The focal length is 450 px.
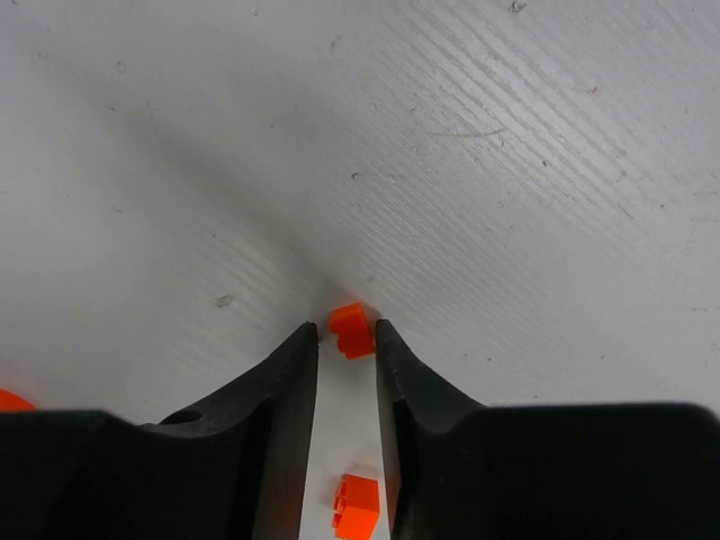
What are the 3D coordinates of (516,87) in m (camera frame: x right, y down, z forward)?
(0.044, -0.053, 0.127)

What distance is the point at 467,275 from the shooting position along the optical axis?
0.479 ft

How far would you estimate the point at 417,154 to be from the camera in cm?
13.3

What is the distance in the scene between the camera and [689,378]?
162 mm

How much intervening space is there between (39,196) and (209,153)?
55 mm

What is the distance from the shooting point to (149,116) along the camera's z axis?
0.127 meters

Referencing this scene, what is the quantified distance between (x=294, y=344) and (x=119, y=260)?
0.068 meters

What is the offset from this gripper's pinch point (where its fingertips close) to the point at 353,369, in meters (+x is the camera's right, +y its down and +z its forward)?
(0.002, 0.015, 0.008)

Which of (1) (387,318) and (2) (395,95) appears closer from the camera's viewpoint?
(2) (395,95)

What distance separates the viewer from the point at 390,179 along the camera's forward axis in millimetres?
135

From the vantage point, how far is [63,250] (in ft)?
0.460

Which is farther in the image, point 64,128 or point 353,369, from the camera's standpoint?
point 353,369

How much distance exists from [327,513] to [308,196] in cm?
12.9

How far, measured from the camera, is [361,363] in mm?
157

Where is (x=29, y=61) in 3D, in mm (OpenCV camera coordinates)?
(-92, -59, 122)

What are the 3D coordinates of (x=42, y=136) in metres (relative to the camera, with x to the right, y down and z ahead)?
(-0.094, -0.040, 0.128)

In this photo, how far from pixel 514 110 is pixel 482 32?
2.4cm

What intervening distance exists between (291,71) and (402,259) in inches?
2.54

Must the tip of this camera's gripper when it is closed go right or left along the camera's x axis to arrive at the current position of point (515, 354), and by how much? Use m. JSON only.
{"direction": "right", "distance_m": 0.059}

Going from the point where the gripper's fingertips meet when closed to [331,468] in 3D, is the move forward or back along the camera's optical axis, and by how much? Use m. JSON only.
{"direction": "forward", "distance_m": 0.023}

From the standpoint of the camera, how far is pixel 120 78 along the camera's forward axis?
12.4 cm

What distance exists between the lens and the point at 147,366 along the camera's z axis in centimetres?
15.5

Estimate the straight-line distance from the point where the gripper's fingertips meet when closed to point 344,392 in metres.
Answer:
0.026

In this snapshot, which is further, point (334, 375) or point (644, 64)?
point (334, 375)

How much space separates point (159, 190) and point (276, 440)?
9.0 cm
